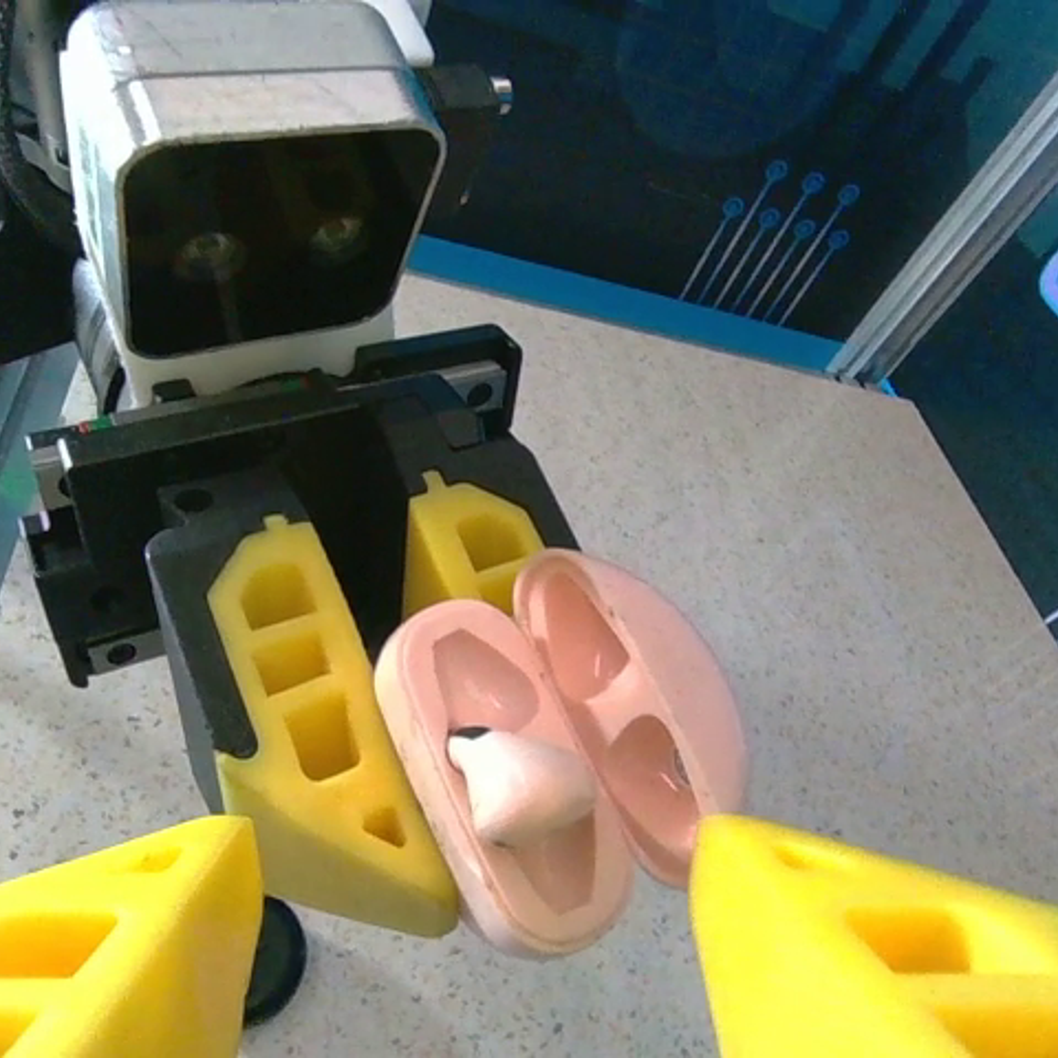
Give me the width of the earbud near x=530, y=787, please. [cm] I'd estimate 1.5 centimetres.
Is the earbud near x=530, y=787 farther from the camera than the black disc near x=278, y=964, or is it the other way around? The black disc is further.
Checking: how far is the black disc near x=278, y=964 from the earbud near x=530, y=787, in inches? Close to 10.3 inches.
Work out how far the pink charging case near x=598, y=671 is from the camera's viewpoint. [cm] Roughly 12.1 centimetres from the viewpoint.
